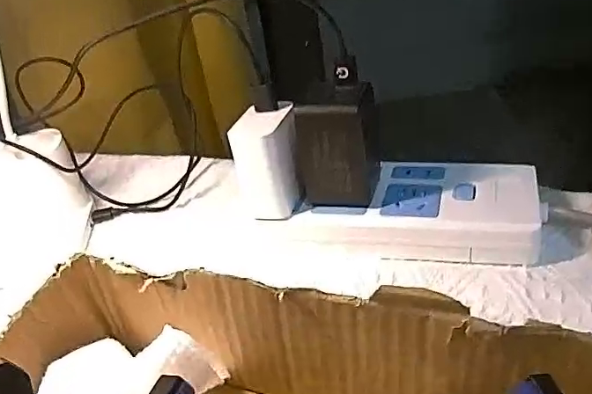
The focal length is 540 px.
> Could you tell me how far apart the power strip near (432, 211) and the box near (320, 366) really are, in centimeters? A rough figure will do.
13
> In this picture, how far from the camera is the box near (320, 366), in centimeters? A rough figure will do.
22
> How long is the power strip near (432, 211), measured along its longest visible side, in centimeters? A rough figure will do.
14
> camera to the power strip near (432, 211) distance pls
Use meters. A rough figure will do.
0.31
